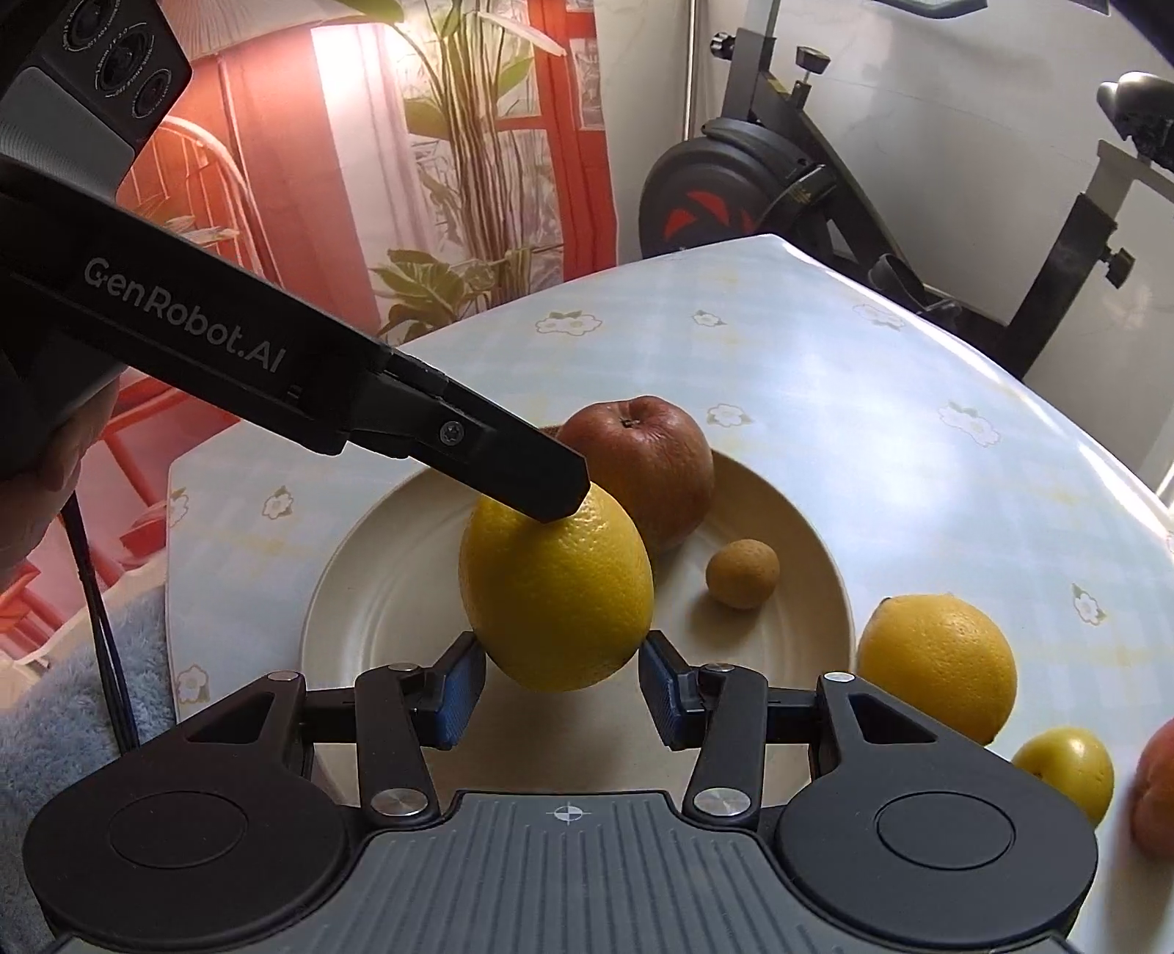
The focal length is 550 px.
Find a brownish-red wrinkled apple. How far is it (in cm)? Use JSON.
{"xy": [646, 452], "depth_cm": 19.0}
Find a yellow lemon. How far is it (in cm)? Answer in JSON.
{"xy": [556, 601], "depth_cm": 12.2}
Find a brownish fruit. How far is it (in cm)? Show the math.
Pixel: (743, 571)
Edges: (727, 604), (758, 541)
Size in the image = √((758 − 727)² + (604 − 541)²) = 70 px
Real size ≈ 2.6 cm
Distance = focal length × real size ÷ size in the image = 550 × 2.6 ÷ 70 = 20.4 cm
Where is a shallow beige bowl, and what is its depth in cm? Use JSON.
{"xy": [385, 604], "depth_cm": 21.4}
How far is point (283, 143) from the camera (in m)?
0.457
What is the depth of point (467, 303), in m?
0.736
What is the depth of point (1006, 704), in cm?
12.0
